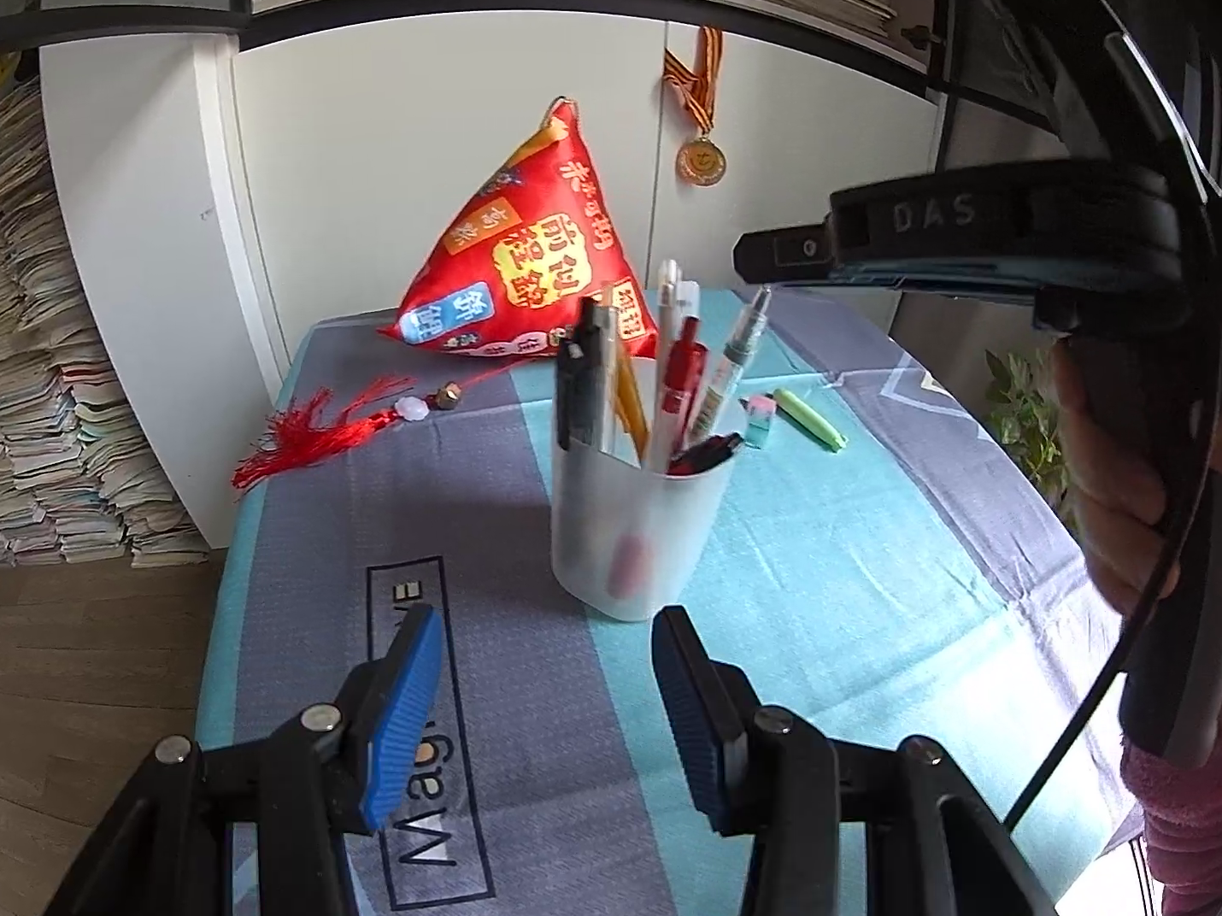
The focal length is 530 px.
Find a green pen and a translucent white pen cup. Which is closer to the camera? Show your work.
Green pen: at (787, 399), depth ≈ 34.9 cm
Translucent white pen cup: at (630, 531), depth ≈ 19.0 cm
Comparison: 19.0 < 34.9
Closer to the camera: translucent white pen cup
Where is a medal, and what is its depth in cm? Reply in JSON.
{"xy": [702, 164], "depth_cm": 57.1}
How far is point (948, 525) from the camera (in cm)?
27.4
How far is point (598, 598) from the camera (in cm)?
22.9
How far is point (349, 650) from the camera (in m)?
0.214
